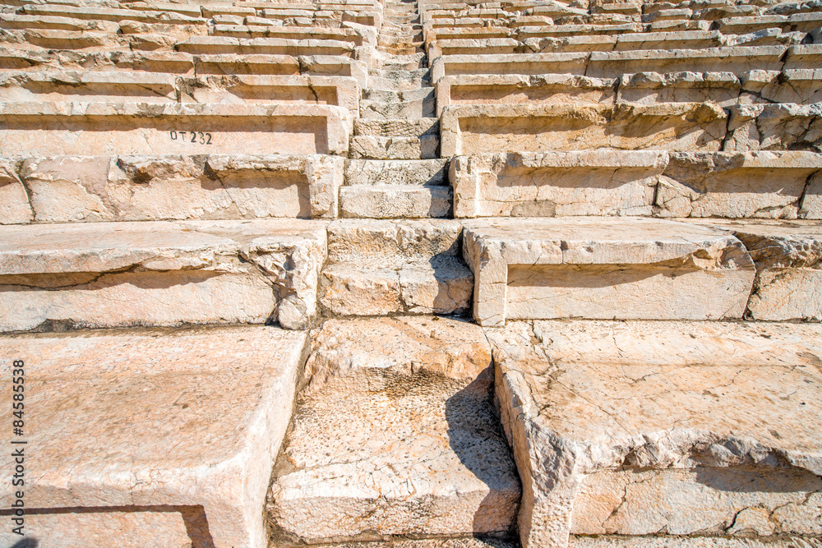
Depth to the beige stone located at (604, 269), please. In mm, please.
around 1773 millimeters

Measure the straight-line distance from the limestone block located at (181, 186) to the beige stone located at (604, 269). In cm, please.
around 220.9 centimeters

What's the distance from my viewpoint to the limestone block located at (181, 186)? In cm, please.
around 211.6 centimeters

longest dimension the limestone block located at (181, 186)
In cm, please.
around 170.2 centimeters

